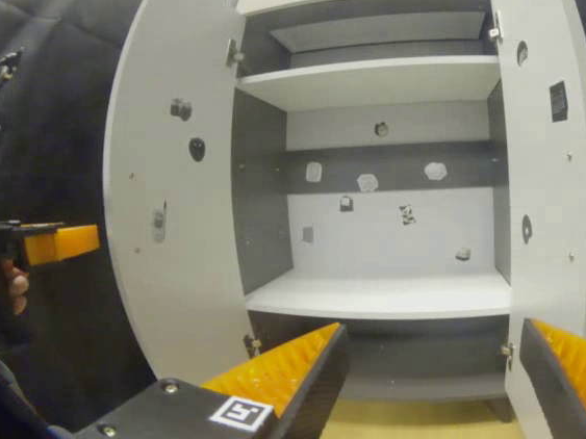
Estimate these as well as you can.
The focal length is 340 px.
Operator: Not the pixel distance, the real one: how far is the shoe cabinet near [378, 170] from point [382, 354] (mm)?
Robot: Approx. 511 millimeters.
Operator: How far away does point [446, 11] sit from the point where this was shot (mm)?
Robot: Approx. 465 millimeters.
Operator: Looking at this photo, is the shoe cabinet near [378, 170] or point [240, 138] farther from where the picture was taken?
Robot: The shoe cabinet near [378, 170].
Operator: Checking: how far is point [228, 72] from my camera right now (mm)?
Robot: Approx. 555 millimeters.
